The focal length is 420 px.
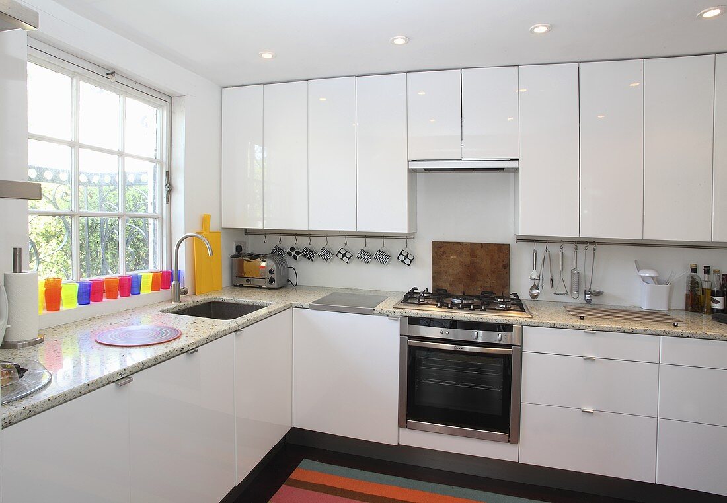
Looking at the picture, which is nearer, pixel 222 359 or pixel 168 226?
pixel 222 359

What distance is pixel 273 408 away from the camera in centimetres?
238

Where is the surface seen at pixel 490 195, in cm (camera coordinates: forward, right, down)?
(283, 85, -37)

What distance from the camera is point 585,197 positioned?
240 cm

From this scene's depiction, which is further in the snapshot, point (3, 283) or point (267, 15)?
point (267, 15)

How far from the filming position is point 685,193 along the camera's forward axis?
2.29m

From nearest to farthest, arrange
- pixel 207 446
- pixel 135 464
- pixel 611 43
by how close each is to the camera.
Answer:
pixel 135 464 < pixel 207 446 < pixel 611 43

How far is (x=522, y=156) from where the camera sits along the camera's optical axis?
2477 millimetres

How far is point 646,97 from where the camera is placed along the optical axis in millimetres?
2320

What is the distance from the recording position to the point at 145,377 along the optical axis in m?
1.50

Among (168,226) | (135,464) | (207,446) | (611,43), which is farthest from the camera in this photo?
(168,226)

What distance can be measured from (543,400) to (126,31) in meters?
2.84

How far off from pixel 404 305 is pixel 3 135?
200cm

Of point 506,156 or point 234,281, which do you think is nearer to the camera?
point 506,156

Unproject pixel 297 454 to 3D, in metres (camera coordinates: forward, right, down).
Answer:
(2.57, -0.40, 1.23)

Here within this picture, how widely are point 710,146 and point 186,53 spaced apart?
2917 mm

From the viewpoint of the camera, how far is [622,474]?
213 centimetres

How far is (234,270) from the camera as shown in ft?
10.3

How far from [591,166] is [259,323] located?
6.67ft

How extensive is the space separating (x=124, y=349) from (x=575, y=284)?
251cm

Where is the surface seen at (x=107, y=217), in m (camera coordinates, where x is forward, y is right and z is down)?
(2.27, -1.37, -0.18)

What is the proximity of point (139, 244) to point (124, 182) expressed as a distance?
0.38m

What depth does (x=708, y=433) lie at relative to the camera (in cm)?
202
